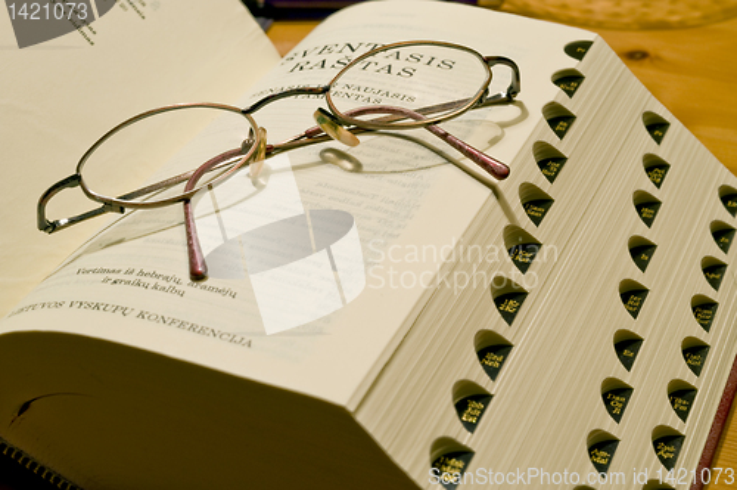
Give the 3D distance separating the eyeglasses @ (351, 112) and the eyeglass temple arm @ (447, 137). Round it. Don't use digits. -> three centimetres
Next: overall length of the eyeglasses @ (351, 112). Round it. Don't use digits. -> fourteen centimetres
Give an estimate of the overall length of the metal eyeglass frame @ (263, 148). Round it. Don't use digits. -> thirteen centimetres
